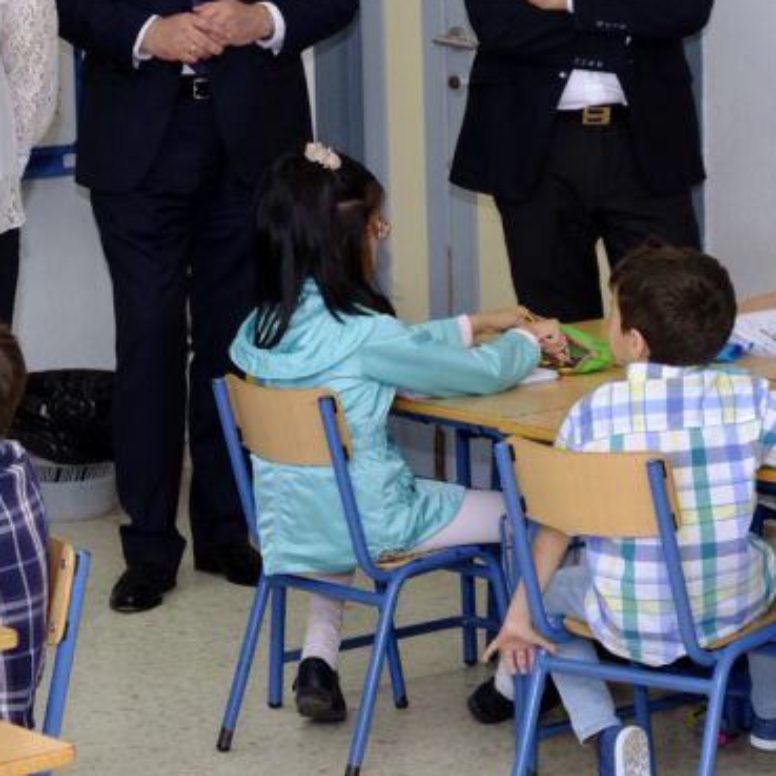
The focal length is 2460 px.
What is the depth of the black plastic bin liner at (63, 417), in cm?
613.7
